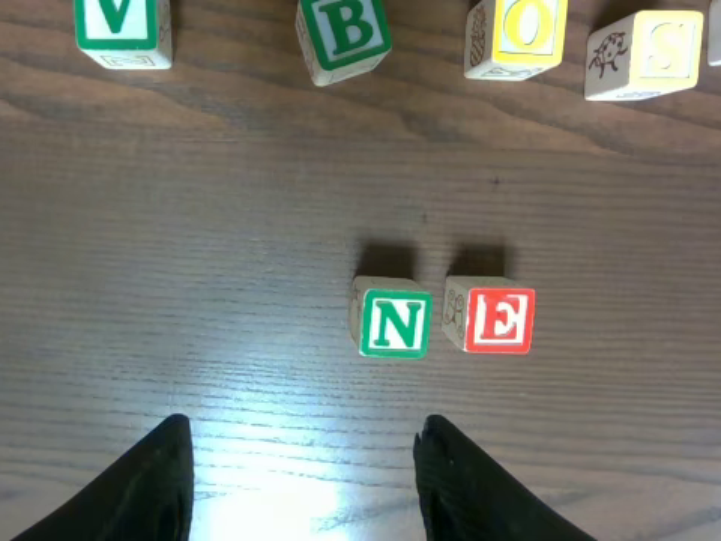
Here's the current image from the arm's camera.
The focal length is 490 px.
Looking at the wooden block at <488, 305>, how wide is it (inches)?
1.5

